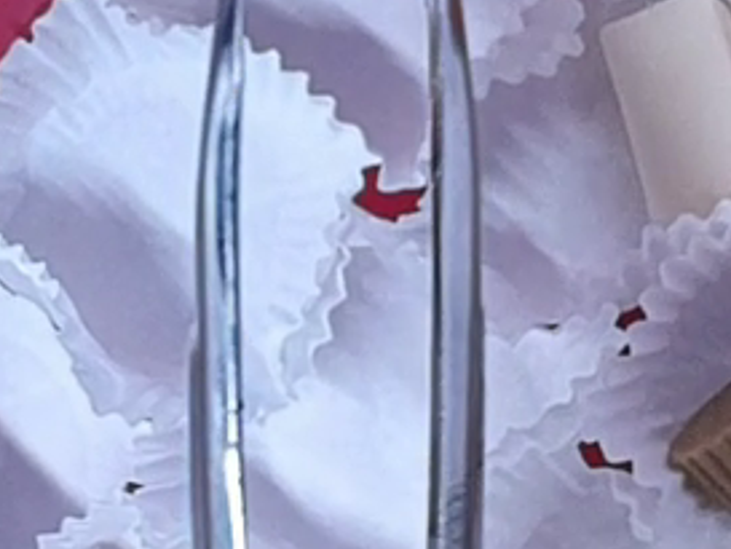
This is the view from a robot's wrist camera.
### Find the real distance, not the image one, between pixel (649,440) and pixel (724,84).
A) 53.1 cm
B) 24.9 cm
C) 11.7 cm
D) 5.5 cm
D

### How far is pixel (724,84) from where the picture was taken?
A) 7.5 cm
B) 13.0 cm
C) 38.6 cm
D) 22.4 cm
B

### Which is farther away in this picture, pixel (649,440) or pixel (14,403)?
A) pixel (14,403)
B) pixel (649,440)
A

### How far back from the lens is pixel (143,349)?
A) 14.9 cm
B) 66.0 cm
C) 24.5 cm
D) 40.2 cm
A

